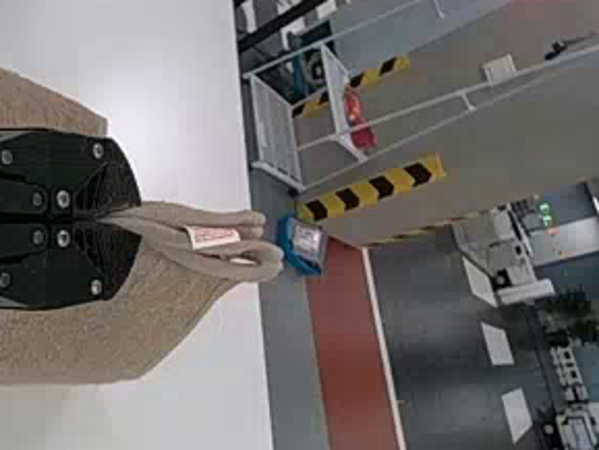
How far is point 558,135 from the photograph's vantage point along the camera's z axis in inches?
76.42

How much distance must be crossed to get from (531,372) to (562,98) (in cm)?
807.9

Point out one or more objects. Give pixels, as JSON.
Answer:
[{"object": "small white label", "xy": [214, 239]}]

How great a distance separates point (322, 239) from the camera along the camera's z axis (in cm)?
230.9

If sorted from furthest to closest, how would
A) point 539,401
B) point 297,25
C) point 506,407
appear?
point 539,401 > point 506,407 > point 297,25

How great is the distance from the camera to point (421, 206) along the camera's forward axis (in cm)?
247.6

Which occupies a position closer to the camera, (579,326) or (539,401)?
(539,401)

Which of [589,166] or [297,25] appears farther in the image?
[297,25]

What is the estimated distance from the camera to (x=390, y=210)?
2460mm

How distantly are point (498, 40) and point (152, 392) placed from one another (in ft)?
7.311

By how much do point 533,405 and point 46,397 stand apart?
8.710 m

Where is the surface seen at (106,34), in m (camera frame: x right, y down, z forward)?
(-0.197, -0.195, 0.451)

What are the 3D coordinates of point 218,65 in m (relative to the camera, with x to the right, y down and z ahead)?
(-0.113, -0.222, 0.619)

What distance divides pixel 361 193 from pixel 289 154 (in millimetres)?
449

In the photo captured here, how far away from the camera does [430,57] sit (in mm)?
2247

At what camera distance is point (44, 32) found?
384mm

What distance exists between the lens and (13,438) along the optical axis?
0.909 ft

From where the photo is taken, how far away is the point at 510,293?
8.231m
